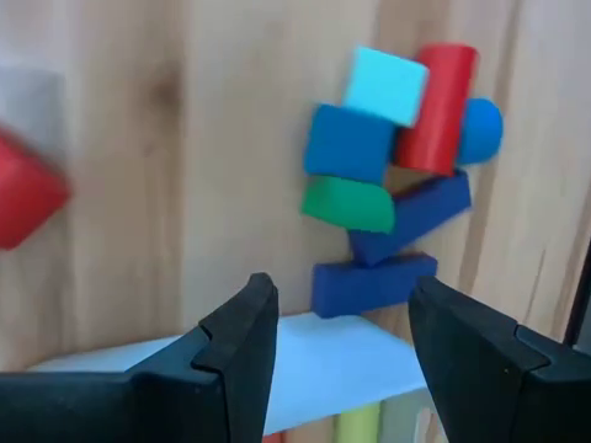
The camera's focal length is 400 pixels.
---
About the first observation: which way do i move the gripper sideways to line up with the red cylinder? Right.
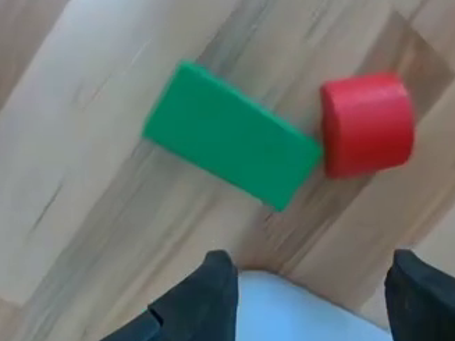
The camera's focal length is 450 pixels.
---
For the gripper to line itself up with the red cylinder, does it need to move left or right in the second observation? Right.
